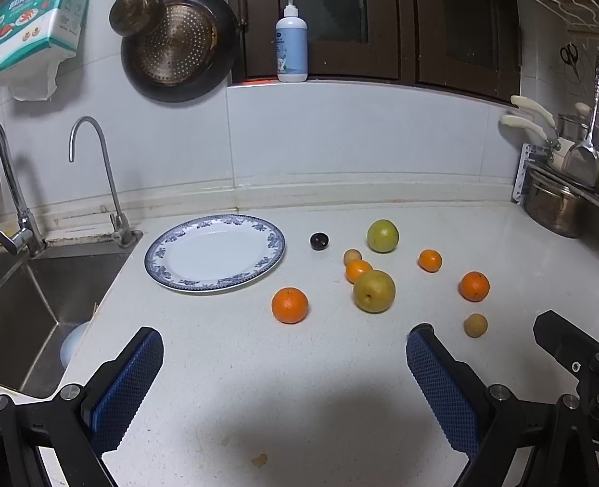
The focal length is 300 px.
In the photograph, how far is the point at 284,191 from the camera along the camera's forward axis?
0.594 m

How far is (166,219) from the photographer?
571 mm

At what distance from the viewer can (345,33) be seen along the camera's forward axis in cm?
52.1

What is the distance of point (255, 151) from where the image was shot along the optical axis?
56.0 centimetres

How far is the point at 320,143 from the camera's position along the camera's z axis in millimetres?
567

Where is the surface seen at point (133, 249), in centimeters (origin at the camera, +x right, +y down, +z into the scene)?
(-31.0, 1.0, 49.1)

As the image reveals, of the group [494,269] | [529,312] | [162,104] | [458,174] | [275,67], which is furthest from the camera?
[458,174]

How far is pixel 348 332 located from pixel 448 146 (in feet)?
1.677

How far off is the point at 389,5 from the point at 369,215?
0.485 meters

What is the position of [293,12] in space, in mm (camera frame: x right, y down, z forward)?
(-5, -438, 439)

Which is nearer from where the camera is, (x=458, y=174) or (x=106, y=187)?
(x=106, y=187)

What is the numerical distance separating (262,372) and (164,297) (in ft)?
0.594

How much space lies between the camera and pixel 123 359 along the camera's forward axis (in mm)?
78

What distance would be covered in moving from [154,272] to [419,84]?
66.7cm

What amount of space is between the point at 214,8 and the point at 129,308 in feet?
1.630

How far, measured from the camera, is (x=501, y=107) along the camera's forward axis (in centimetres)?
54.9

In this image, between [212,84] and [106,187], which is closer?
[212,84]

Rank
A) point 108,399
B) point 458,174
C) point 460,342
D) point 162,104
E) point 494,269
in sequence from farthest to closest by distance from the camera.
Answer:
point 458,174 → point 162,104 → point 494,269 → point 460,342 → point 108,399

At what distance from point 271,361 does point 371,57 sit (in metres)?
0.616

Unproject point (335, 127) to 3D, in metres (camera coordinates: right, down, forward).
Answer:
(0.073, -0.228, 0.553)

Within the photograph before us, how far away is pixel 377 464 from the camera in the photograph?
182 millimetres

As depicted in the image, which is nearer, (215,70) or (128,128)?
(215,70)

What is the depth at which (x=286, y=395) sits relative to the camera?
0.804 ft
